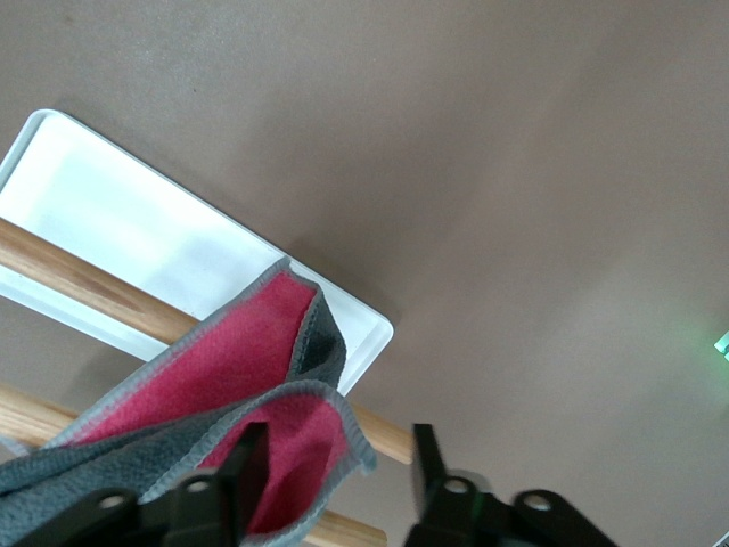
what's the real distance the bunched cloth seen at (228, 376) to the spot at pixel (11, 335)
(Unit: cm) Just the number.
17.8
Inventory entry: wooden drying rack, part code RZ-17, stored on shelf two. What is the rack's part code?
The rack's part code is RZ-17.
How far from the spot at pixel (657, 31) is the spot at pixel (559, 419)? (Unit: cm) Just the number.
30.4
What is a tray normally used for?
A tray is normally used for holding or carrying items.
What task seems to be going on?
Handling a cloth on wooden rods
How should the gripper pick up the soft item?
Pinch a fold gently
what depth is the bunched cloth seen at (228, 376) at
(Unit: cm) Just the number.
17.6
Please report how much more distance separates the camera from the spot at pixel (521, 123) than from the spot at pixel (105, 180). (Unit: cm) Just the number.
4.5
